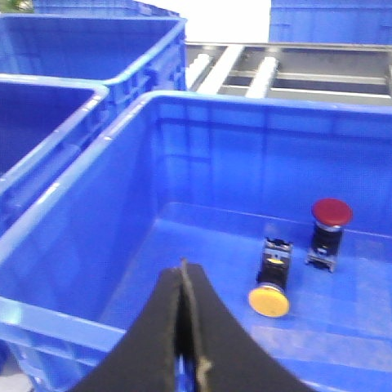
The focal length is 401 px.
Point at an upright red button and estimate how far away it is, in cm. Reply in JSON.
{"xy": [332, 214], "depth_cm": 40.7}
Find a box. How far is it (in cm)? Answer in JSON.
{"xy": [54, 315], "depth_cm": 22.5}
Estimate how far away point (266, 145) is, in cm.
45.6
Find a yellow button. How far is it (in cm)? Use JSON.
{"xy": [269, 301], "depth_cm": 39.5}
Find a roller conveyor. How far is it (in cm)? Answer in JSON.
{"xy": [308, 73], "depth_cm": 105.3}
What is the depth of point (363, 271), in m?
0.44
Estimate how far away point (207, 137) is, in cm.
47.6
